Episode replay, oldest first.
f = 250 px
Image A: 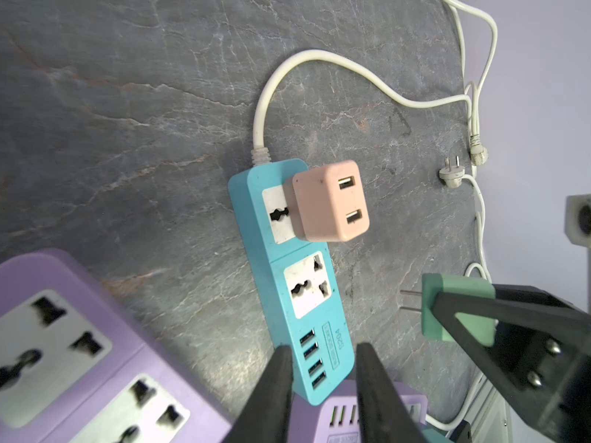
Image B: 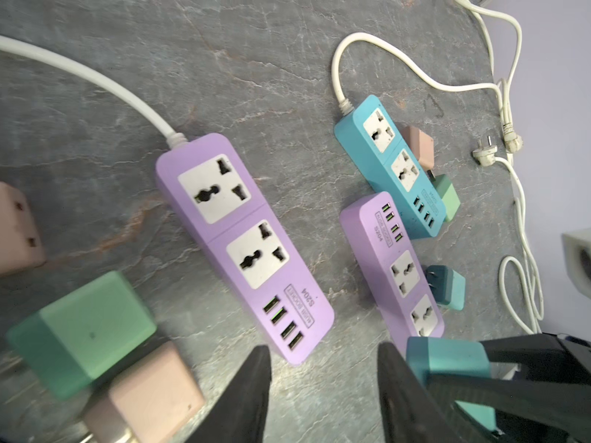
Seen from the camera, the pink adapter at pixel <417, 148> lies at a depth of 28 centimetres.
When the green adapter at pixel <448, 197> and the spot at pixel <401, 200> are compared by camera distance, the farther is the green adapter at pixel <448, 197>.
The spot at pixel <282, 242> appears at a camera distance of 19 centimetres.
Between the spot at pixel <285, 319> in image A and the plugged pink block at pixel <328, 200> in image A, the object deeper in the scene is the spot at pixel <285, 319> in image A.
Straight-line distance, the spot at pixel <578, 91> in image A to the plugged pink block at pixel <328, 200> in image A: 53 centimetres.
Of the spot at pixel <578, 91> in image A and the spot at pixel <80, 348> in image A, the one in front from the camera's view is the spot at pixel <80, 348> in image A.
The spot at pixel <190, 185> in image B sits 16 centimetres from the camera.
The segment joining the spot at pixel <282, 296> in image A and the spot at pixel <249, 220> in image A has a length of 5 centimetres.
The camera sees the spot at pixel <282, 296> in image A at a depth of 16 centimetres.
